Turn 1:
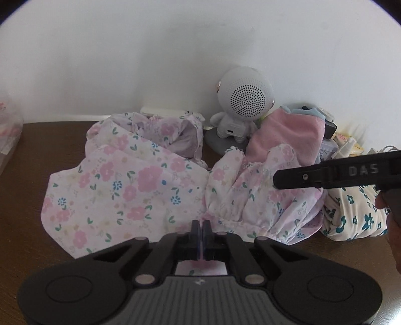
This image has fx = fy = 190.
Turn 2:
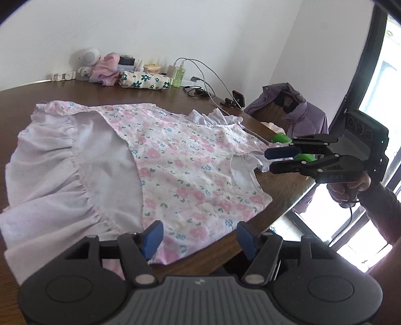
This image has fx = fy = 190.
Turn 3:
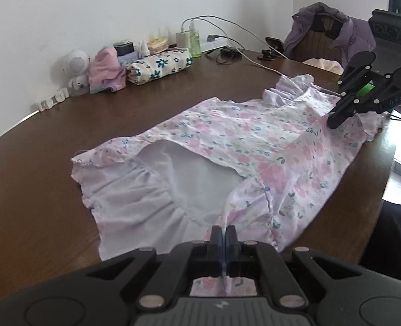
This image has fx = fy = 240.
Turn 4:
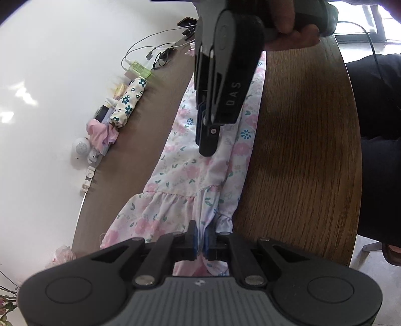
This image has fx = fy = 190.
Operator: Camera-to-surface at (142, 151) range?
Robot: 35.2 cm.
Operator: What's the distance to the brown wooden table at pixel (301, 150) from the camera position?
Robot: 13.6 cm.
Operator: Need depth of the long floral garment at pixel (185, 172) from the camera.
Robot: 19.7 cm.
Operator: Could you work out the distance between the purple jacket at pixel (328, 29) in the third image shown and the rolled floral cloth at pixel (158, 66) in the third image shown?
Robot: 83.5 cm.
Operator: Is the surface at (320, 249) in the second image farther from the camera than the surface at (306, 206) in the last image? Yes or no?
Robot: No.
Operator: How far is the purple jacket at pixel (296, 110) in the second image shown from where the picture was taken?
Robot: 87.1 cm.
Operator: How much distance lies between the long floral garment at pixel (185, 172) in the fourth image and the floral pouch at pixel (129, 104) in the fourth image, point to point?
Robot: 45.9 cm.
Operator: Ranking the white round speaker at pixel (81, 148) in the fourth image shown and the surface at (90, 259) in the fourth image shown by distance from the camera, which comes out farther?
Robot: The white round speaker at pixel (81, 148) in the fourth image shown.
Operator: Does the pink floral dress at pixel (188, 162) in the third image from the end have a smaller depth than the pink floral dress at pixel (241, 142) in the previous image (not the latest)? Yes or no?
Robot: Yes.
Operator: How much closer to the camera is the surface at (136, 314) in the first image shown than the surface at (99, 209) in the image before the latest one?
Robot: 21.1 cm.
